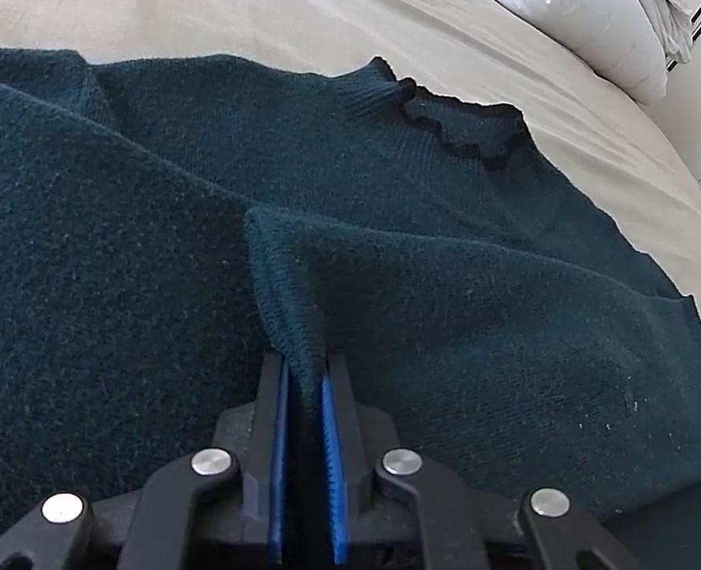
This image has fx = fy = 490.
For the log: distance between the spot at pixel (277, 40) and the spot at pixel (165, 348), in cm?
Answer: 19.5 cm.
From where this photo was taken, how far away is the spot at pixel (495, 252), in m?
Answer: 0.190 m.
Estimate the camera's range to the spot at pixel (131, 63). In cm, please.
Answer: 15.0 cm.
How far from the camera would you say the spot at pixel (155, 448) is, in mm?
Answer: 87 mm.
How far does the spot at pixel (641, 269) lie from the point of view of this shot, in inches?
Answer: 12.2 in.
